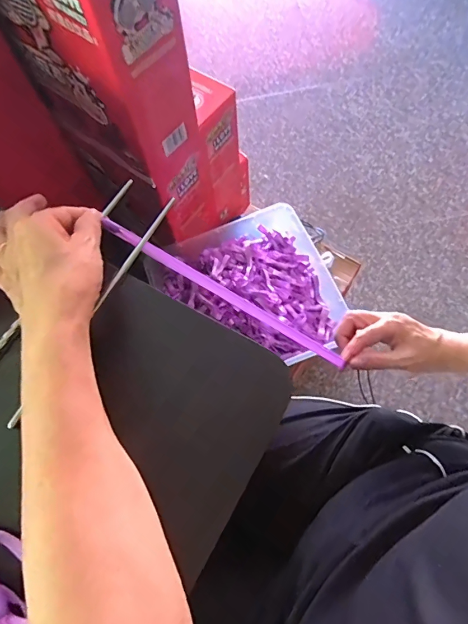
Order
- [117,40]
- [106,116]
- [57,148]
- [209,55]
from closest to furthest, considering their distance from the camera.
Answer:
[117,40], [106,116], [57,148], [209,55]

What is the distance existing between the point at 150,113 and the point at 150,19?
0.099m

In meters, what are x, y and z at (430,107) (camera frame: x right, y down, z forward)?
(0.688, -0.714, 1.380)

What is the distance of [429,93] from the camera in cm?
140.7

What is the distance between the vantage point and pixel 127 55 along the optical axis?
40.9 cm

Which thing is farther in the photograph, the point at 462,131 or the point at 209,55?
the point at 209,55

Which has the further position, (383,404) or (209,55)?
(209,55)

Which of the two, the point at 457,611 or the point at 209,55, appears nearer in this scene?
the point at 457,611

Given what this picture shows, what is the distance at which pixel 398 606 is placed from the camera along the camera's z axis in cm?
24.7

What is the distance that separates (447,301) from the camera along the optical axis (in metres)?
1.107

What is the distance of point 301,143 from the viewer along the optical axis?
134.8cm

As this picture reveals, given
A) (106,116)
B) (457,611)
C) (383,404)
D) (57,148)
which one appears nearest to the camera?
(457,611)

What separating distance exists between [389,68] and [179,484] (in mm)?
1673

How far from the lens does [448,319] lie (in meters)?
1.096

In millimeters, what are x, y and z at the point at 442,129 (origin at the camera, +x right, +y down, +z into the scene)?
(718, -628, 1358)

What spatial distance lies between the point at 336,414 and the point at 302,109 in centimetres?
126.2

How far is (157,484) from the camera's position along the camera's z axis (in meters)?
0.297

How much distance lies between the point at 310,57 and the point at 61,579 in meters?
1.820

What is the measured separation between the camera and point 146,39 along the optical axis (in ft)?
1.357

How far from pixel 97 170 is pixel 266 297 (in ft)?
1.203

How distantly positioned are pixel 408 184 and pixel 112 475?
1317 mm

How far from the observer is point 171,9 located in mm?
417

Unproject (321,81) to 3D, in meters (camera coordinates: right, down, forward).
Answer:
(0.328, -0.867, 1.485)
